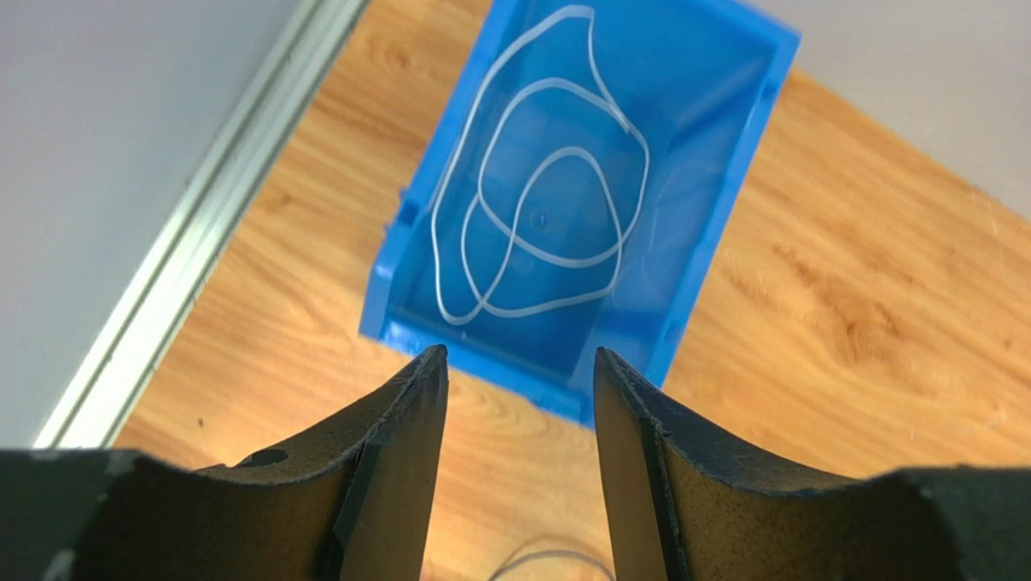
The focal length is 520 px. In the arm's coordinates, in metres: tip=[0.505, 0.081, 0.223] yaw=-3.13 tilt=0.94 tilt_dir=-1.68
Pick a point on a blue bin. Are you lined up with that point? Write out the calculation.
Blue bin: at (614, 97)
Where the gripper would land if lowered straight down: (473, 338)
Error right in the image ≈ 0.096 m
Error up in the image ≈ 0.171 m
Image right, in the arm's axes = (cos(yaw), sin(yaw)) = (cos(-3.13), sin(-3.13)) = (-1.000, -0.012)
Image up, in the arm's axes = (-sin(yaw), cos(yaw)) = (0.012, -1.000)
Move = error right × image right + error up × image up = 0.096 × (-1.000, -0.012) + 0.171 × (0.012, -1.000) = (-0.094, -0.172) m
New position = tip + move = (0.505, 0.081) + (-0.094, -0.172) = (0.411, -0.091) m
Length of the move = √((-0.094)² + (-0.172)²) = 0.196 m
Lined up (within 0.02 m)? 0.196 ≥ 0.02, so no
